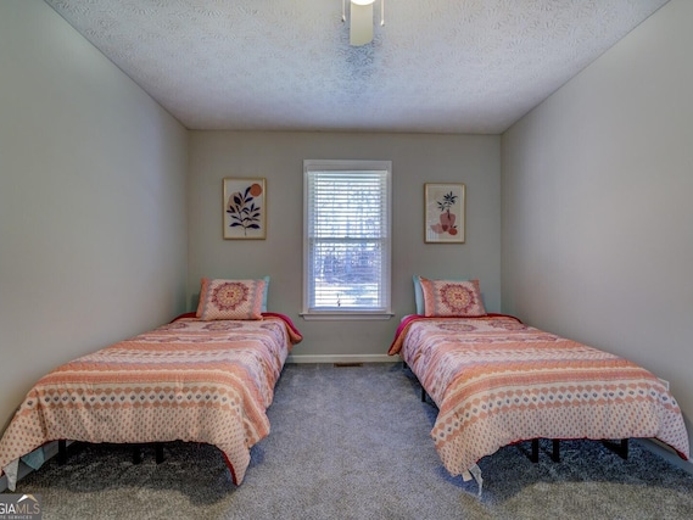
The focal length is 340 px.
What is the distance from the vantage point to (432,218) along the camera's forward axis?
12.3 ft

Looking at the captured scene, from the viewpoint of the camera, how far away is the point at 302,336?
3694 mm

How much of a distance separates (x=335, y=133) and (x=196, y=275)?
2137 mm

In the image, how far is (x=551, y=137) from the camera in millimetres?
2888

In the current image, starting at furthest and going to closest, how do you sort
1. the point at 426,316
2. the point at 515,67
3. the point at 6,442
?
1. the point at 426,316
2. the point at 515,67
3. the point at 6,442

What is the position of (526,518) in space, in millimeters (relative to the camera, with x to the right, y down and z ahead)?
(780, 1115, 1467)

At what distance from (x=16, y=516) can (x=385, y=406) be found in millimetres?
2037

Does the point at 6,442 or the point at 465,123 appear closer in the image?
the point at 6,442

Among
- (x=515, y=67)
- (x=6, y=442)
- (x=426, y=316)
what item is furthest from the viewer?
(x=426, y=316)

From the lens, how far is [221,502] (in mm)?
1595

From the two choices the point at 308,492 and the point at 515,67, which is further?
the point at 515,67

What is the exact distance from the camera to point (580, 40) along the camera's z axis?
214 centimetres

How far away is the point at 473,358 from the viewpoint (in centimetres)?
196

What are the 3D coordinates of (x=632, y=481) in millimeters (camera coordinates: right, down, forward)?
(1431, 1106, 1684)

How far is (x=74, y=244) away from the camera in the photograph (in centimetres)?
212

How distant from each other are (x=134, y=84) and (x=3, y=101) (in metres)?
1.23

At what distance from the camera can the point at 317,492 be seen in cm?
166

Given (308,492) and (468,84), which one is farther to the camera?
(468,84)

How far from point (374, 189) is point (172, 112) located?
2104 millimetres

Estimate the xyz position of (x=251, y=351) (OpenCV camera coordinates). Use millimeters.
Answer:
(-598, 576, 2181)

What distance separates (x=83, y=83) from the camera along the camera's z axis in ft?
7.18

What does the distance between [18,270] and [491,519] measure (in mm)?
2516

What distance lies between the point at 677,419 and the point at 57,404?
10.0ft
